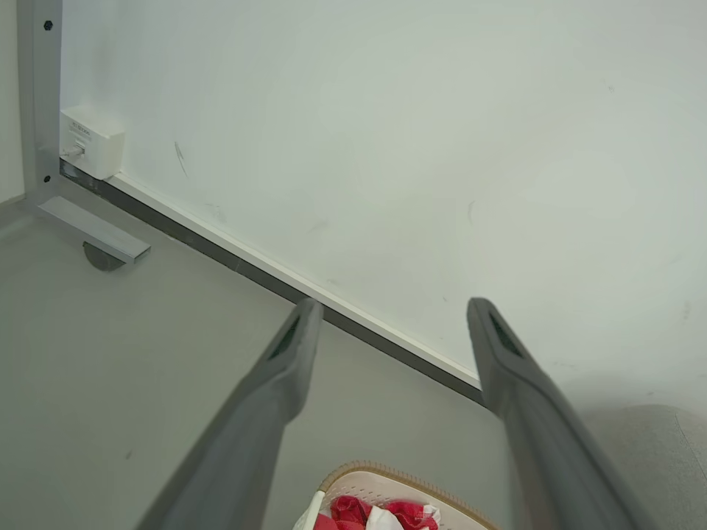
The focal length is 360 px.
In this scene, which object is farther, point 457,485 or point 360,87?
point 457,485

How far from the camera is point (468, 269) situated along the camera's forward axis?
63.4 cm

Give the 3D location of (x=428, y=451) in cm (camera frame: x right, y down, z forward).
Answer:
(14.1, 35.2, 65.0)

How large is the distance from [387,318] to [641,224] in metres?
0.47

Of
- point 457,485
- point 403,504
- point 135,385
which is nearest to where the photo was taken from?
point 403,504

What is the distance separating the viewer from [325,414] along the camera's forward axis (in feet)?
2.03

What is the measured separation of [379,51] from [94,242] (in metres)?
0.51

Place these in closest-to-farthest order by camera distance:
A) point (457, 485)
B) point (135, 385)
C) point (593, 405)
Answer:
point (135, 385)
point (457, 485)
point (593, 405)

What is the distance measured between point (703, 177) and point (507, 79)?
31.8cm

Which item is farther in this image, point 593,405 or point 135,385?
point 593,405

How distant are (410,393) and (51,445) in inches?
22.35

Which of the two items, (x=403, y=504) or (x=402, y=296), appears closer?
(x=403, y=504)

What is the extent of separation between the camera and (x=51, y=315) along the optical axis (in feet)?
1.77

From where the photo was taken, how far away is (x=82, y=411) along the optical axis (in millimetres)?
471

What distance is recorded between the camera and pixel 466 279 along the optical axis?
2.119ft

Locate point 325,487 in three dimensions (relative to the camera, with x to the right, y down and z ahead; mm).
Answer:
(-30, 243, 382)

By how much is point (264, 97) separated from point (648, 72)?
0.53m

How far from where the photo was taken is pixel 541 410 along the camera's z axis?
63 millimetres

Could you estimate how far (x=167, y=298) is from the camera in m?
0.65

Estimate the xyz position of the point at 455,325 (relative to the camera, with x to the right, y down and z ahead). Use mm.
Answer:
(205, 122, 707)

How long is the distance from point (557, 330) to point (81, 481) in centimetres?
75.7

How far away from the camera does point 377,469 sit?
0.43 meters

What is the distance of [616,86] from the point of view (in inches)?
17.41
